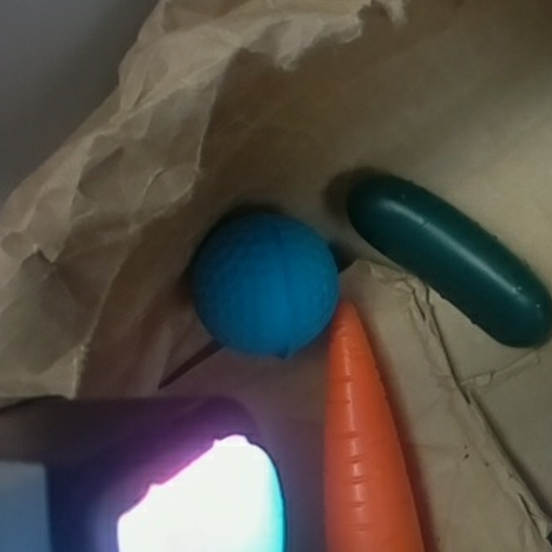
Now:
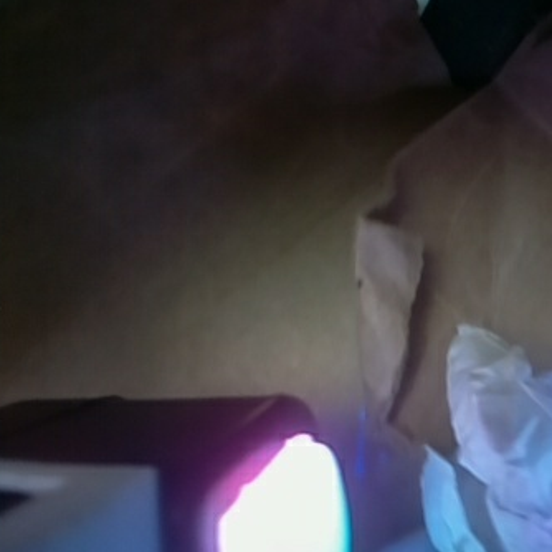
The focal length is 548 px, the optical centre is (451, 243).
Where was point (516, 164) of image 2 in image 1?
out of view
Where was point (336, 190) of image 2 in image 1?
out of view
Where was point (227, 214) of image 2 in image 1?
out of view
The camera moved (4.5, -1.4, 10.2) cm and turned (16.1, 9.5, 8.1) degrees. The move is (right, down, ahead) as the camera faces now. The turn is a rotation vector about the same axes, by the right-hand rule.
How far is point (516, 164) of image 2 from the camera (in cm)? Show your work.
In image 1: out of view, so can't triangulate
Depth by eye ≈ 8.9 cm
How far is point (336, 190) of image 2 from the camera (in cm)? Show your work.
In image 1: out of view, so can't triangulate
Depth by eye ≈ 9.0 cm
